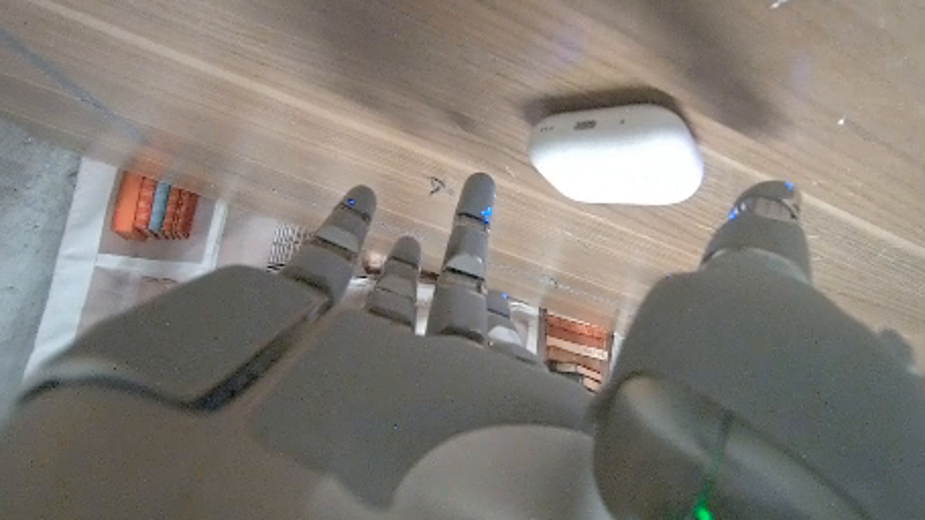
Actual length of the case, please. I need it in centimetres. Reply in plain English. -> My estimate is 6 cm.
